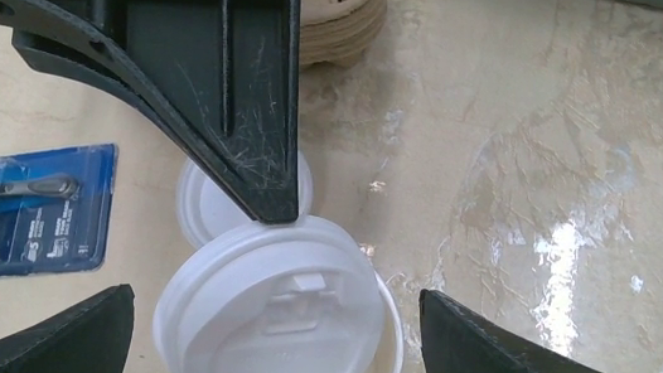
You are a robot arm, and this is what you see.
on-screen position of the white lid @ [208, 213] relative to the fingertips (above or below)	above
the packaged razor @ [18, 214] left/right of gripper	left
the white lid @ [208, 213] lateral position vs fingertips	left: 5.4 centimetres
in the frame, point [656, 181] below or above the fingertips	above
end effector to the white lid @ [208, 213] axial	14.8 centimetres
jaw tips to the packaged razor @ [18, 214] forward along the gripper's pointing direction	17.6 centimetres
